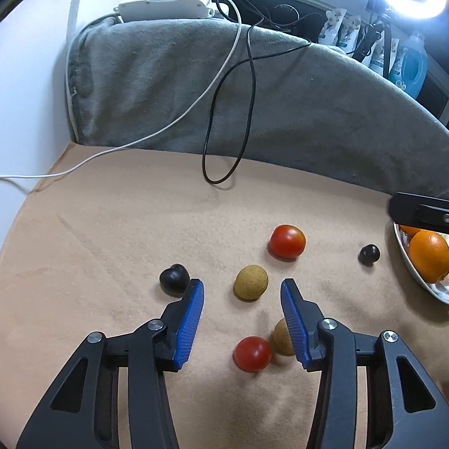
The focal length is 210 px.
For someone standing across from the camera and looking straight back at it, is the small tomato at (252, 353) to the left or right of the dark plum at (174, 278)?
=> left
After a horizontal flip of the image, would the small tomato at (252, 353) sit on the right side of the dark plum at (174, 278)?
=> no
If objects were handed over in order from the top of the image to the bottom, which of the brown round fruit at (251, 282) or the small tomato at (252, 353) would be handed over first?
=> the brown round fruit
